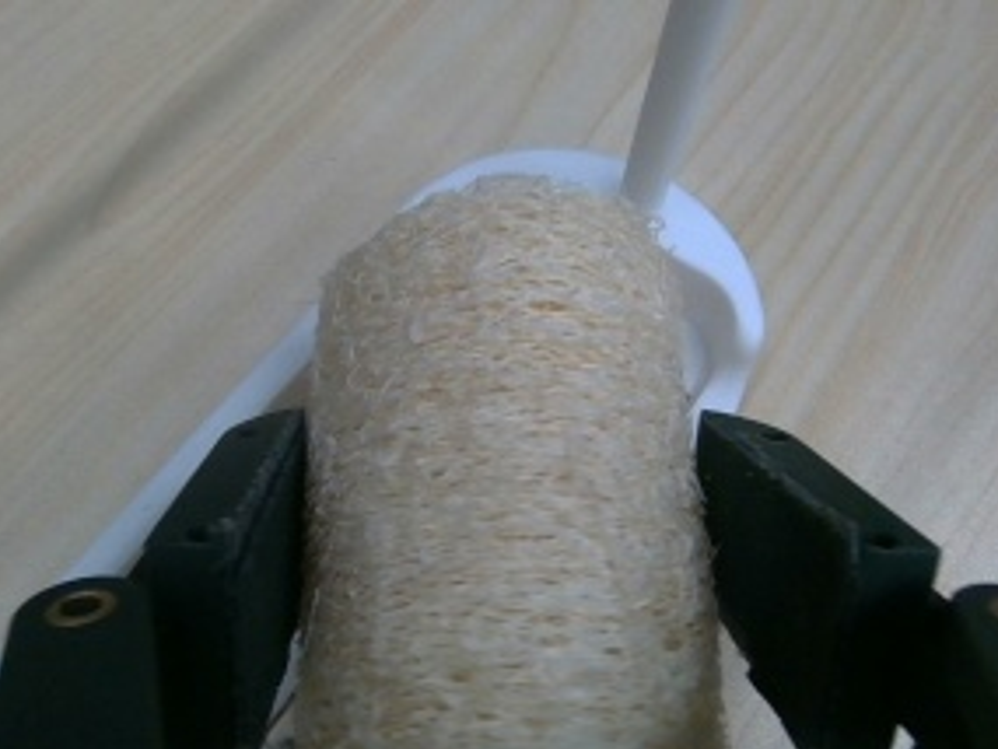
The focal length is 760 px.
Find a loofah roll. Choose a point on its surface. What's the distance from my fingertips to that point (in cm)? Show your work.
Where the fingertips would meet: pixel (499, 470), depth ≈ 11.4 cm
Loofah roll: pixel (509, 715), depth ≈ 6.3 cm
Forward = object depth - fingertip depth = 6.3 - 11.4 = -5.1 cm
Right of the fingertips ≈ -0.3 cm
Down from the fingertips ≈ 1.7 cm
Straight-line distance = √(forward² + right² + down²) = √((-5.1)² + (-0.3)² + 1.7²) = 5.4 cm
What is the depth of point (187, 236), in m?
0.148
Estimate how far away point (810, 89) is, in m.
0.157
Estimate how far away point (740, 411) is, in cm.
13.1
